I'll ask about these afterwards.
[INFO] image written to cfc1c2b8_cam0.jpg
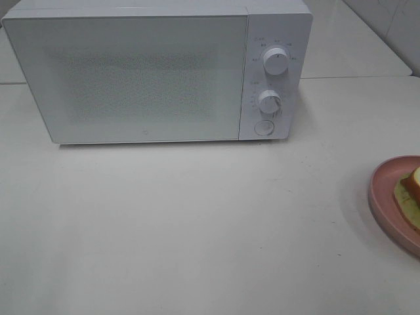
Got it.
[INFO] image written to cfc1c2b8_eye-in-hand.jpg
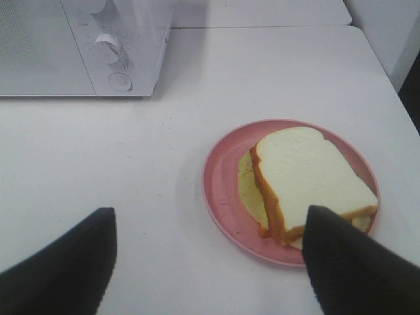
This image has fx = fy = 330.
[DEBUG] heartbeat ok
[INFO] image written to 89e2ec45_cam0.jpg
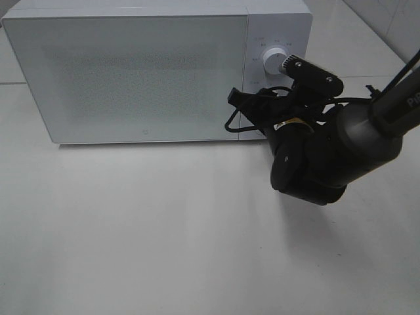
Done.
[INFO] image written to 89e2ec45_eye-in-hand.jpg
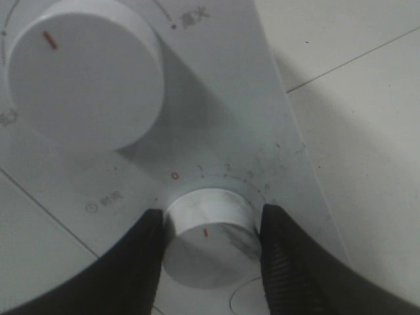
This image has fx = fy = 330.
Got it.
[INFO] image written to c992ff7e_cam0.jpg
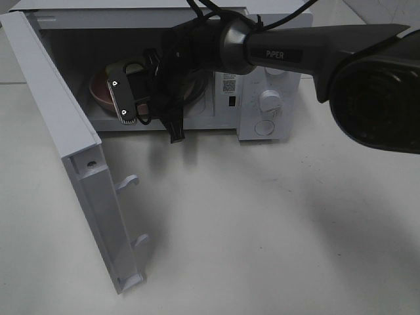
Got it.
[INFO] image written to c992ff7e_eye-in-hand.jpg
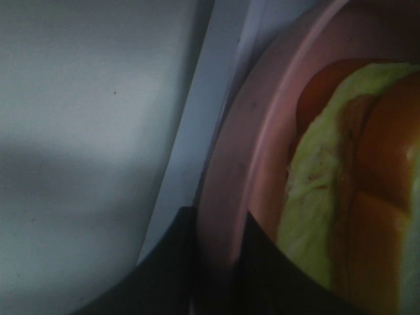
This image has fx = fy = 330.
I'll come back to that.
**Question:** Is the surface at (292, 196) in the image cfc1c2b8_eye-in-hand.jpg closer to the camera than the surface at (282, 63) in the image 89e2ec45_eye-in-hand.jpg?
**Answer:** yes

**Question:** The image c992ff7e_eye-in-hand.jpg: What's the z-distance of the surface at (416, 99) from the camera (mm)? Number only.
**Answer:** 110

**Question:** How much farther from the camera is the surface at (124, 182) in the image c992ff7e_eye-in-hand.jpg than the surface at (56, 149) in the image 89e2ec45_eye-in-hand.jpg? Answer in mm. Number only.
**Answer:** 60

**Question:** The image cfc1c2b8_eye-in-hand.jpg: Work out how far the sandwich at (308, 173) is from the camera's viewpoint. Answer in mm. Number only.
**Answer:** 378

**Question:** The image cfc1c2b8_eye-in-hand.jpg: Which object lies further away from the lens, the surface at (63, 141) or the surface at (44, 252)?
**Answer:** surface at (63, 141)

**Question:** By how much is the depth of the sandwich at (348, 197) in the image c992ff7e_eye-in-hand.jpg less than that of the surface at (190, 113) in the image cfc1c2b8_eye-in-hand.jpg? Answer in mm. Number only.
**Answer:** 409

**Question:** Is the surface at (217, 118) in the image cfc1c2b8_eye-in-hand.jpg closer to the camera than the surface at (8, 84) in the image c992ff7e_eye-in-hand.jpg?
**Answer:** no

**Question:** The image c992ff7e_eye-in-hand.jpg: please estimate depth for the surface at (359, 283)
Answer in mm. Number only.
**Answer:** 123

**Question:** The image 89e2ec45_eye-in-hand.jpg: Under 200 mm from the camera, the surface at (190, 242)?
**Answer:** yes

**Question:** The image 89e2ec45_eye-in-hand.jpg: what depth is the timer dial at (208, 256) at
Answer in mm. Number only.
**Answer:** 113

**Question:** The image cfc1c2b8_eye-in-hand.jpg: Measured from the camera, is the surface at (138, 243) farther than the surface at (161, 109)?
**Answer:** no

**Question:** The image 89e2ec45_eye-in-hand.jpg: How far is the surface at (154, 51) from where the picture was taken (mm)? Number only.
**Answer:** 81

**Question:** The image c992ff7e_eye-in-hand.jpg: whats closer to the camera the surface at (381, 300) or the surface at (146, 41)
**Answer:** surface at (381, 300)

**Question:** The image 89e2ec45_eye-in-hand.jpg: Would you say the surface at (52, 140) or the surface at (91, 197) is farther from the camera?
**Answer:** surface at (91, 197)

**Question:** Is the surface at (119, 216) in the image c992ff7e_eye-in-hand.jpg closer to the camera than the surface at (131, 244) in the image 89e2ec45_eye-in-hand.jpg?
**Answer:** no

